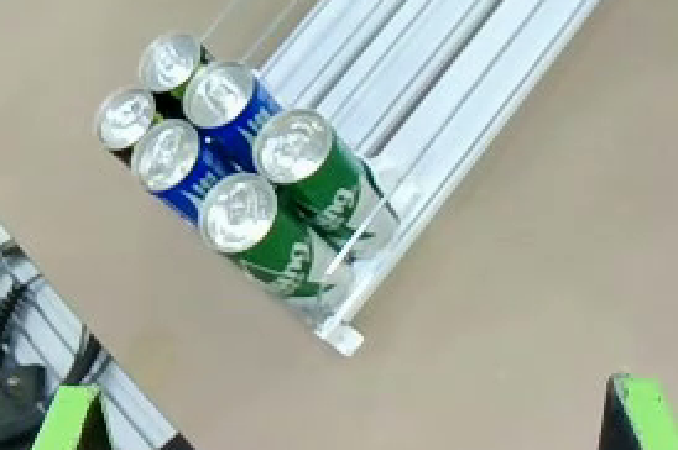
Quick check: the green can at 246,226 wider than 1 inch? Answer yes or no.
Yes
